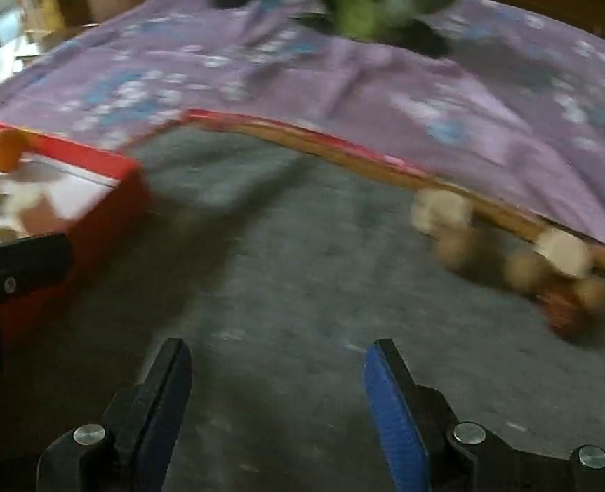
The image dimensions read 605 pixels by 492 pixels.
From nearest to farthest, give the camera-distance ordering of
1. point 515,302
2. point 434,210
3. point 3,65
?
point 515,302 < point 434,210 < point 3,65

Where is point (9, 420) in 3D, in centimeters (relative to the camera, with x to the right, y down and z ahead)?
(-13.1, 8.0, 15.1)

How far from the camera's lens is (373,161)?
257 mm

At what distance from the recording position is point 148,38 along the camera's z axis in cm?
44.4

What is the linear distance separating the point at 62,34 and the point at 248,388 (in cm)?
175.0

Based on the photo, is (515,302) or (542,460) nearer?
(542,460)

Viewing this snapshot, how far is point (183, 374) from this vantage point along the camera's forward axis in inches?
3.86

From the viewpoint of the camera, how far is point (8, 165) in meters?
0.263

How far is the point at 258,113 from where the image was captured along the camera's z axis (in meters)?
0.314

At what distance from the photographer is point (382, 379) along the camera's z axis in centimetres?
10.1

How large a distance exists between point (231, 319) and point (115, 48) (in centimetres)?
40.0

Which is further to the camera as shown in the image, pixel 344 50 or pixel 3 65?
pixel 3 65

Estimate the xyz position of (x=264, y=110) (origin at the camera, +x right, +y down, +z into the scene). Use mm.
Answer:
(-28, -103, 317)

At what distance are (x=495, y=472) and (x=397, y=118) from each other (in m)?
0.276

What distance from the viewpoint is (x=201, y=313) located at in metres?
0.196

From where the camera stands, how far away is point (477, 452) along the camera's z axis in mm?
69

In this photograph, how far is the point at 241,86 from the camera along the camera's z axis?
0.342 metres

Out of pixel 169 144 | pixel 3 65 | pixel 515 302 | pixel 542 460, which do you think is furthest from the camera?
pixel 3 65

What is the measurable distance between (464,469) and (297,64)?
0.368 metres

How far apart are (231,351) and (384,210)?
0.370 feet

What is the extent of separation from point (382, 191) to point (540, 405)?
0.143 m

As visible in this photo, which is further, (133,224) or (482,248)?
(133,224)

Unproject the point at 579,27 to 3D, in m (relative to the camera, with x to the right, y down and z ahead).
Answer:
(0.796, -0.609, 0.925)
